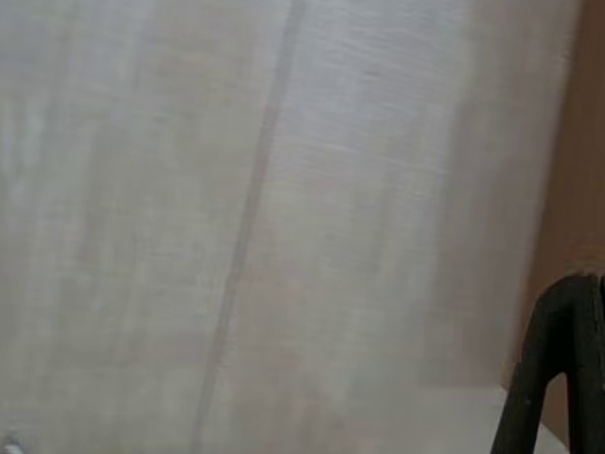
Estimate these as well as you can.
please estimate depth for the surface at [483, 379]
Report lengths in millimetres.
451
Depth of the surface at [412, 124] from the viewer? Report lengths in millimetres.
389
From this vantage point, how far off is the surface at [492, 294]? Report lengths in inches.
17.2
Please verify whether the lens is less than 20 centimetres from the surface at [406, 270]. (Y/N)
N
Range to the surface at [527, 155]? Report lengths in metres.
0.413
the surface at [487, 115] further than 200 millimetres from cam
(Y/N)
Y
